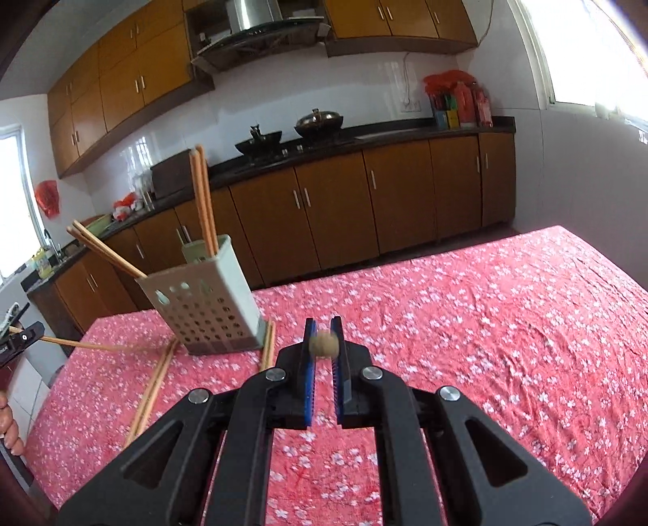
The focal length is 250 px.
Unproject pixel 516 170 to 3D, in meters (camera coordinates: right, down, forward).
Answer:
(1.412, -0.677, 1.333)

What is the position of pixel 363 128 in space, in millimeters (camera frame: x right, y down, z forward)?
(299, -1025, 1690)

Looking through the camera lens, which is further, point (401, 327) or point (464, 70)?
point (464, 70)

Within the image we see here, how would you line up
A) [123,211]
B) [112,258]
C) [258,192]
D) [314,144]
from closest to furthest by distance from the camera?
[112,258]
[258,192]
[314,144]
[123,211]

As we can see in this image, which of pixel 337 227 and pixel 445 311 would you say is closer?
pixel 445 311

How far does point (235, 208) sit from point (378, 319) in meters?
1.242

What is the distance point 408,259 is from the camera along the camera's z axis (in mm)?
1536

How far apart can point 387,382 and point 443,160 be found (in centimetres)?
156.3

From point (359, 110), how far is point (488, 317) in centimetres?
183.6

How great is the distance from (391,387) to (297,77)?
2003 millimetres

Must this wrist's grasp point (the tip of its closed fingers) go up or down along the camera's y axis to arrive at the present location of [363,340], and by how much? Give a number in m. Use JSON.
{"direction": "down", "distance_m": 0.057}

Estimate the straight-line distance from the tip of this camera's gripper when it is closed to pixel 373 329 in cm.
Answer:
19.1

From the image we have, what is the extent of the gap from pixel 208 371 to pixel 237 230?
122.2 centimetres

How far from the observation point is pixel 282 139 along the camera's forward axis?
168.6cm

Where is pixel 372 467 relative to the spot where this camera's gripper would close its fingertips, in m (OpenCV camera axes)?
(0.040, 0.136, 0.026)

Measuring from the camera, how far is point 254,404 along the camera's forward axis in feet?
0.198

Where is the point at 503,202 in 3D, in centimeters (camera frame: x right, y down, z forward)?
(131.5, -44.3, 145.0)

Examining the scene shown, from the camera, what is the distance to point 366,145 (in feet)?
4.086

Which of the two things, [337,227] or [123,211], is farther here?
[123,211]

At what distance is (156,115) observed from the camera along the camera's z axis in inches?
55.73

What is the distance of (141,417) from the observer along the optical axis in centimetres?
21.8

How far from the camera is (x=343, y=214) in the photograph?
4.678 ft

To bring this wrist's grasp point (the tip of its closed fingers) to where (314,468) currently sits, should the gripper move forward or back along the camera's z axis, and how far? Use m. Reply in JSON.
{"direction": "forward", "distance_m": 0.034}

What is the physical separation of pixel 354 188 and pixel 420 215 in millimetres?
462

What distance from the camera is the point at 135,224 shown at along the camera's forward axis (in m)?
1.300

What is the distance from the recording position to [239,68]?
1.387m

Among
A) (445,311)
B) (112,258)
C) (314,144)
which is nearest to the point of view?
(112,258)
